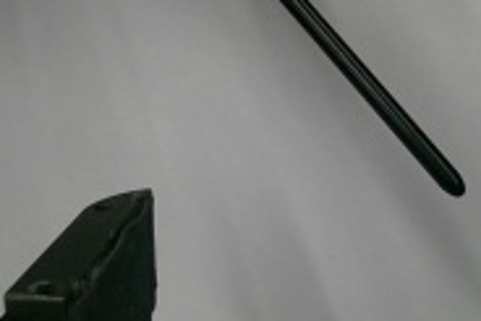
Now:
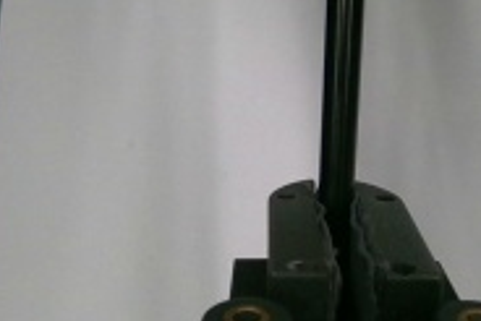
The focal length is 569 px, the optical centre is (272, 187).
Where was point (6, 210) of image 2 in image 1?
out of view
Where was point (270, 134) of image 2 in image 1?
[99, 138]
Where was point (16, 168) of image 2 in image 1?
out of view
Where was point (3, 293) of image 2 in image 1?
out of view
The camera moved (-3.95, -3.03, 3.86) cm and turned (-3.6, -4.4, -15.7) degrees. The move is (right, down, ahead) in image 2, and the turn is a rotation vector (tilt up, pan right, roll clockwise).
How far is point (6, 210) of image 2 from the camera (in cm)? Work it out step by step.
Same point in image 1: out of view, so can't triangulate
Estimated depth ≈ 16.5 cm
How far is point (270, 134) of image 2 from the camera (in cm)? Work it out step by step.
Same point in image 1: (99, 138)
Lens distortion: small
Corrected for the turn = (99, 138) rotated by (3.6, 4.4, 15.7) degrees = (168, 65)
Shift in x = 168 − 270 = -102 px
Pixels from centre = 168 − 272 = -104 px
Depth = (focal length × move right − pixels from centre × move ahead) / shift = (569 × (-3.95) − (-104) × 3.86) / (-102) = (-2247.55 − (-401.44)) / (-102) = -1846.11 / (-102) = 18.1 cm
